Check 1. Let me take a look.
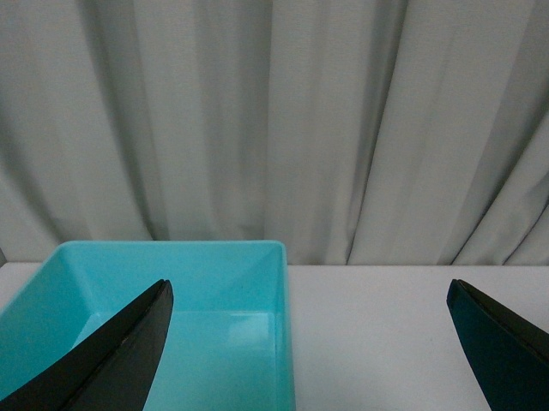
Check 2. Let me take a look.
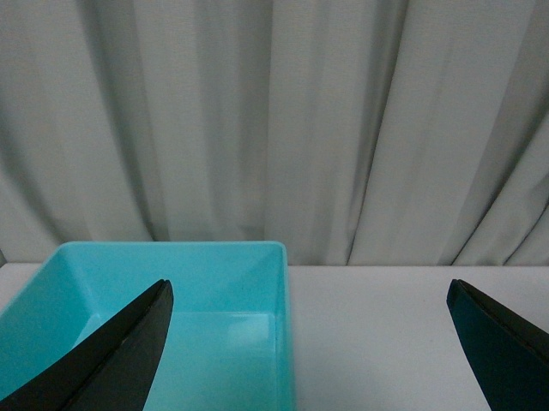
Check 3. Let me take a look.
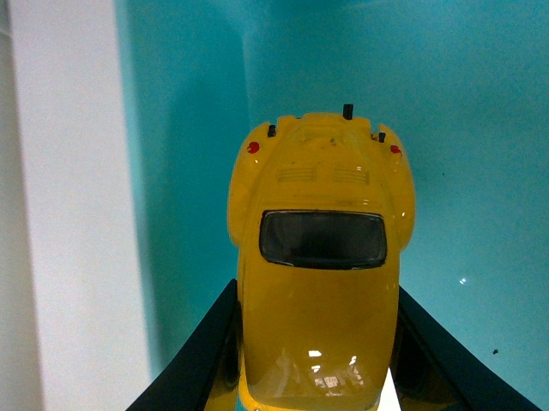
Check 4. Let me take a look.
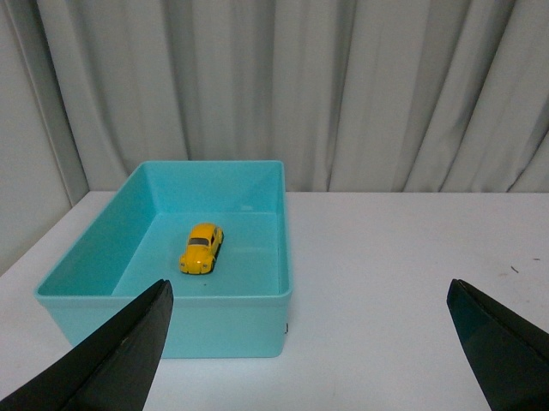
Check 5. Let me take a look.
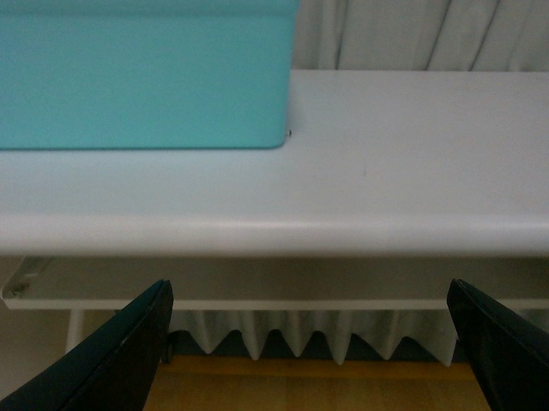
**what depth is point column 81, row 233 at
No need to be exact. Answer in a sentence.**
The camera is 22 cm from point column 81, row 233.

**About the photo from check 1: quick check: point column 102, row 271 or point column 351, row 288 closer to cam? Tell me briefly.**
Point column 102, row 271, it seems.

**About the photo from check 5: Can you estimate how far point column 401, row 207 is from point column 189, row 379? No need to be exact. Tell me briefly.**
Approximately 82 cm.

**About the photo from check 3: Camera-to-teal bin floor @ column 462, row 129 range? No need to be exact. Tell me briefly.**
17 cm from the camera.

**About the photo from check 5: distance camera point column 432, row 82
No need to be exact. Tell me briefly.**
52 cm or so.

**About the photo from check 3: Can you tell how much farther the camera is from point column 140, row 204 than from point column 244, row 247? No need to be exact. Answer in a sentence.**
It's 3 cm farther away.

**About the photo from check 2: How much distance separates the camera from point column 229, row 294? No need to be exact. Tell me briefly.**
Estimated at 41 cm.

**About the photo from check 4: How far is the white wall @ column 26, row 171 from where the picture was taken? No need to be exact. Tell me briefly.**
Maybe 53 cm.

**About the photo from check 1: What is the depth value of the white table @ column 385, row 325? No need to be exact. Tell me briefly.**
Around 42 cm.

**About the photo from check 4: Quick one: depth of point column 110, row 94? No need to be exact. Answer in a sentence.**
It's roughly 58 cm from the lens.

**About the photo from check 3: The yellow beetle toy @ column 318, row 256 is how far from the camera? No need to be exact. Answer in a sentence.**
Its depth is about 7 cm.

